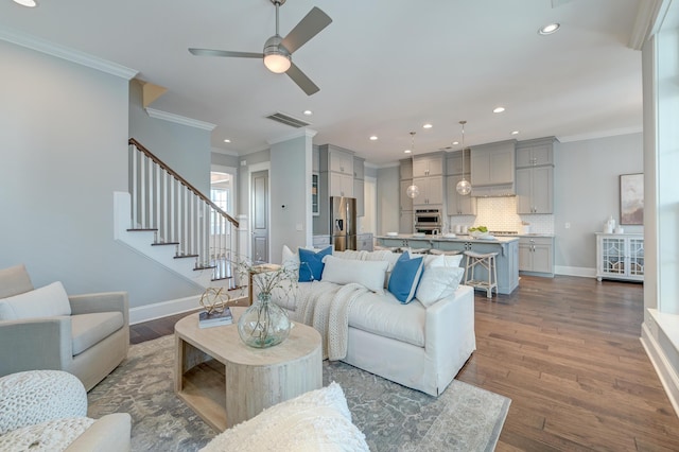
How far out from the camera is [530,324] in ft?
11.4

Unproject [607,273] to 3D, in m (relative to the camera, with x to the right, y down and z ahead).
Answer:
(5.12, 0.90, 5.66)

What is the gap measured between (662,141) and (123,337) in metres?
4.75

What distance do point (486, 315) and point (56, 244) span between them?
489 centimetres

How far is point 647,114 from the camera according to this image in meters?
2.59

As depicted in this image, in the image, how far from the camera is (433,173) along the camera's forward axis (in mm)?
7391

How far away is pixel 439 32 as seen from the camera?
2609mm

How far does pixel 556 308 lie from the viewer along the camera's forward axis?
4066 mm

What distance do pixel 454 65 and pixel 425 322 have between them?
2.68 meters

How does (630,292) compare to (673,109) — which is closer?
(673,109)

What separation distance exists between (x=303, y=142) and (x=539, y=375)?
15.5 ft

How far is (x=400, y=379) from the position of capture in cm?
224

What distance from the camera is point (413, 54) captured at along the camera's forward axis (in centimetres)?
295

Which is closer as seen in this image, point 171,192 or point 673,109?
point 673,109

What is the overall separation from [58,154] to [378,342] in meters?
3.60

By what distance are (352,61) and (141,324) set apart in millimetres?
3871

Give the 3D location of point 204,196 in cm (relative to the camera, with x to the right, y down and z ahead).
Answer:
(-200, -43, 439)

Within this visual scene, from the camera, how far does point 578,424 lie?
5.92 feet

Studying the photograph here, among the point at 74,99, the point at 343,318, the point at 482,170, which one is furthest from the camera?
the point at 482,170

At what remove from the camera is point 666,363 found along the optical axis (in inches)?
85.3

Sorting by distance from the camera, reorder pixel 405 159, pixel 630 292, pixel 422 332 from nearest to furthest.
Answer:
pixel 422 332
pixel 630 292
pixel 405 159

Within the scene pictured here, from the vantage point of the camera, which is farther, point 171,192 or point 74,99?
point 171,192

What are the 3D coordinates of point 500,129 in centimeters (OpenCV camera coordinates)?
(300, -179, 554)
